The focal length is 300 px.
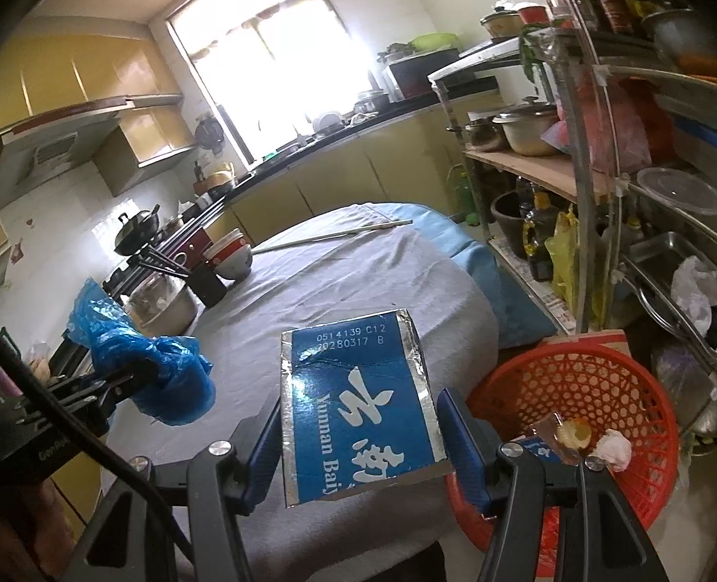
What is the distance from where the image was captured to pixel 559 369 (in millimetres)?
279

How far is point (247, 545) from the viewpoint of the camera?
0.608 ft

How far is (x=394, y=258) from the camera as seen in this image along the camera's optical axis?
0.461 meters

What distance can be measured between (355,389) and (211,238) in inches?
60.31

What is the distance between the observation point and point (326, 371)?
109 mm

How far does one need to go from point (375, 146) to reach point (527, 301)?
4.333 ft

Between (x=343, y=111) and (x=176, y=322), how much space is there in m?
1.735

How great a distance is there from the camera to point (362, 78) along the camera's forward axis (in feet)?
5.888

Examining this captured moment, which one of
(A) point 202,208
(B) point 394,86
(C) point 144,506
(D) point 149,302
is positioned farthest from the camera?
(A) point 202,208

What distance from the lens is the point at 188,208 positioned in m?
1.718

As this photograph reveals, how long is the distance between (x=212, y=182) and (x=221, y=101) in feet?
2.311

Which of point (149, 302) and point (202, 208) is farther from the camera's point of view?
point (202, 208)

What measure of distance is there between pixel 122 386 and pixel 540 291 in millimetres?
959

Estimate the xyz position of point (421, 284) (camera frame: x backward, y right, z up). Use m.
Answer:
(-0.375, 0.080, 0.008)

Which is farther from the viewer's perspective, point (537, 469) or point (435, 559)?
point (435, 559)

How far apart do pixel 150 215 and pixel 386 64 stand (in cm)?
157.5

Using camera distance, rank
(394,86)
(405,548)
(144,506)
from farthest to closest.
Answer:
1. (394,86)
2. (405,548)
3. (144,506)

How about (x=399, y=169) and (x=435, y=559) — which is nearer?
(x=435, y=559)

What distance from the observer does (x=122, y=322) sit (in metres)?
0.163

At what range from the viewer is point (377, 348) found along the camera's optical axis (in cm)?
11.5

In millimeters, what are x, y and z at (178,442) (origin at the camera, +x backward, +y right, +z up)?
(-336, -266, -216)

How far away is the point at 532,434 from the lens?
0.287m

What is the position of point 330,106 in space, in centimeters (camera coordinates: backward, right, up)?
(-188.9, -20.7, 136.1)
